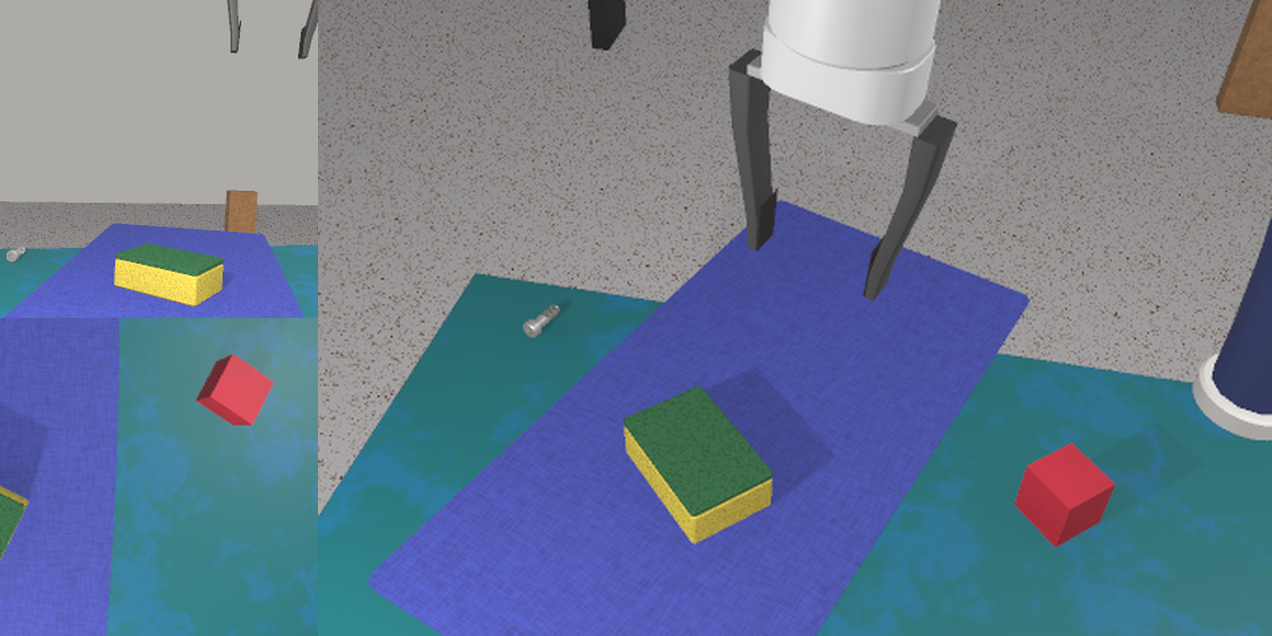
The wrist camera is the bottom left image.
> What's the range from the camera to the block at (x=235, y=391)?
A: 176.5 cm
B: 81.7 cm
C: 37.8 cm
C
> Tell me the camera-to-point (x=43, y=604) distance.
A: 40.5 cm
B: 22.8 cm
A
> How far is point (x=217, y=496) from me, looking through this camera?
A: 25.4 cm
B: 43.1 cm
B
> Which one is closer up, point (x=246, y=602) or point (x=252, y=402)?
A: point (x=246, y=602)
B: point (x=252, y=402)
B
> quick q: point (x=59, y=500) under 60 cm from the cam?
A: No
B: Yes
B
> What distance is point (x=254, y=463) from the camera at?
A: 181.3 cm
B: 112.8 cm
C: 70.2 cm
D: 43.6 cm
D
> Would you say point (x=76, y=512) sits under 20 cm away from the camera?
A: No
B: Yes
A
